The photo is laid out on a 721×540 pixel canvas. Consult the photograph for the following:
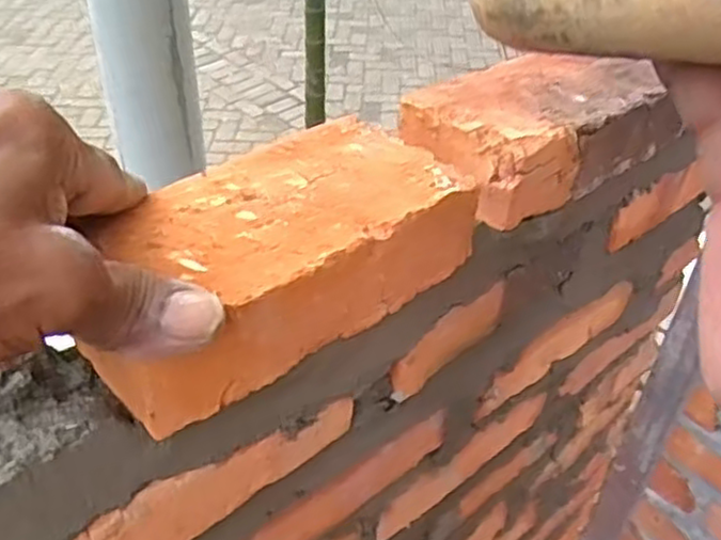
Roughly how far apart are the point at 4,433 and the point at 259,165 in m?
0.138

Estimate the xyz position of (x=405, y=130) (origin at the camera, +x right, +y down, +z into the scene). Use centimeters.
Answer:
(2.2, -6.9, 38.3)

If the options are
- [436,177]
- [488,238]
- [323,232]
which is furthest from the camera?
[488,238]

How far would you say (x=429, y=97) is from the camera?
15.02 inches

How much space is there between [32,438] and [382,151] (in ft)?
0.582

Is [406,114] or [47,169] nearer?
[47,169]

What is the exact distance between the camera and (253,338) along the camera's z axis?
264mm

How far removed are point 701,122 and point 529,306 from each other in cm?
22.4

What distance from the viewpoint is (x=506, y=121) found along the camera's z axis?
0.362 metres

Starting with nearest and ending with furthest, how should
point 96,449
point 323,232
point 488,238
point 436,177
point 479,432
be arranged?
1. point 96,449
2. point 323,232
3. point 436,177
4. point 488,238
5. point 479,432

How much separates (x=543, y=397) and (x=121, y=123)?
1630 mm

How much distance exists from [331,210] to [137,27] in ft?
5.435

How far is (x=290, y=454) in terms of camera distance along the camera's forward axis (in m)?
0.319

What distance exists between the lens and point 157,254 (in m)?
0.272

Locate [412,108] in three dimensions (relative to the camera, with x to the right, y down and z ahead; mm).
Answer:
(26, -79, 377)

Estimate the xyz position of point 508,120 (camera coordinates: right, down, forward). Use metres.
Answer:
(0.070, -0.071, 0.362)

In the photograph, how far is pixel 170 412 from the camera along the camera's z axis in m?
0.255

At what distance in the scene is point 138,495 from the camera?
0.876ft

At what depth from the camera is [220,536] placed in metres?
0.320

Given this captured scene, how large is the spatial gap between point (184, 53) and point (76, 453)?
1766 millimetres

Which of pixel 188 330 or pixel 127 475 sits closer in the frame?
pixel 188 330

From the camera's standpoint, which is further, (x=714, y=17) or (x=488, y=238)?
(x=488, y=238)

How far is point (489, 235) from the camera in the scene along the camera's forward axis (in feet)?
1.175
